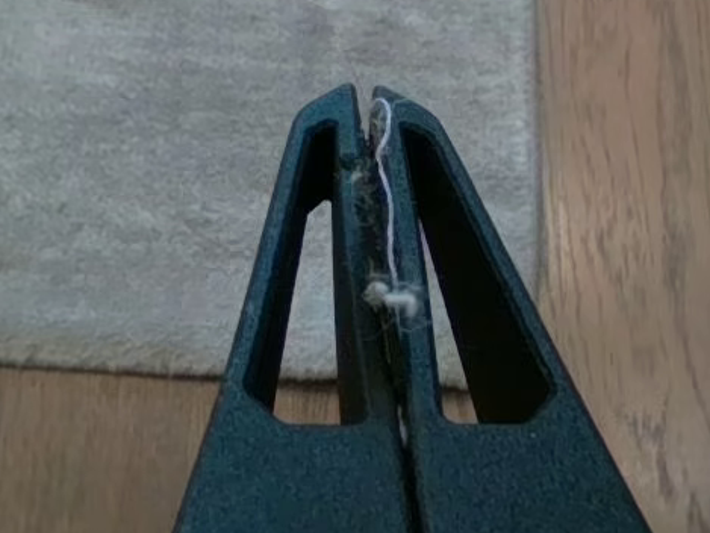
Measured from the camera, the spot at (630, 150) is 29.5 inches away.
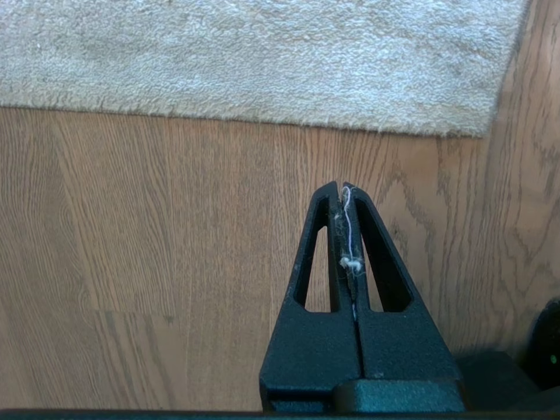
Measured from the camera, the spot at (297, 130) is 16.6 inches away.
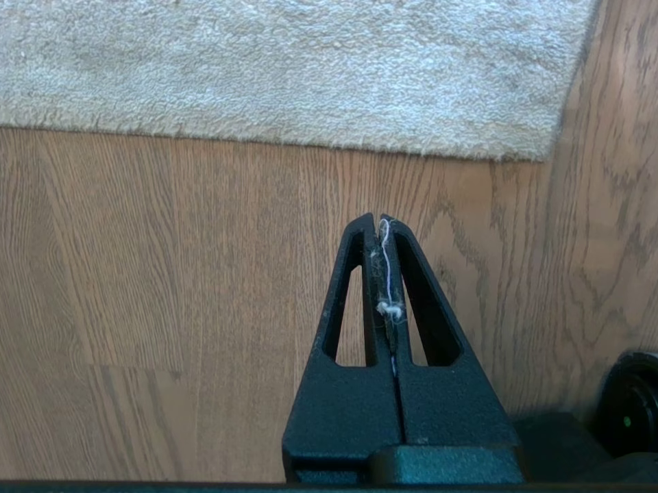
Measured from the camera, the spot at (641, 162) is 16.1 inches away.
